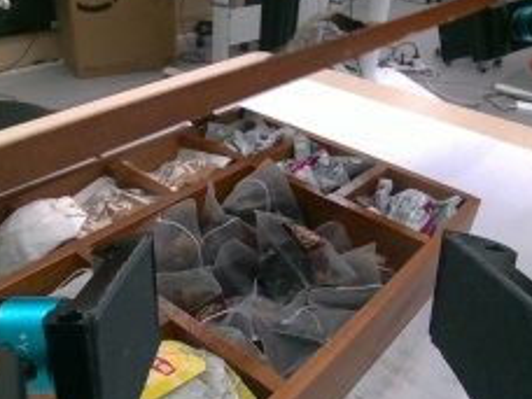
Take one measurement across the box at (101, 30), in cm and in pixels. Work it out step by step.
Actual span ≈ 56.7 cm
Edge pixels: (59, 30), (173, 30)
Span in pixels = 173 − 59 = 114 px
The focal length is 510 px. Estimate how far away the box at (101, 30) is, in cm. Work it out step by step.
Depth = focal length × actual span ÷ span in pixels = 510 × 56.7 ÷ 114 = 253.7 cm
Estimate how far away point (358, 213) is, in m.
0.282
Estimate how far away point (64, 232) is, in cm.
24.5
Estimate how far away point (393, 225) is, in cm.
27.4
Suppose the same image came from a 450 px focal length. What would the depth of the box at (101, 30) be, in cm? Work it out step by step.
Depth = focal length × actual span ÷ span in pixels = 450 × 56.7 ÷ 114 = 223.8 cm
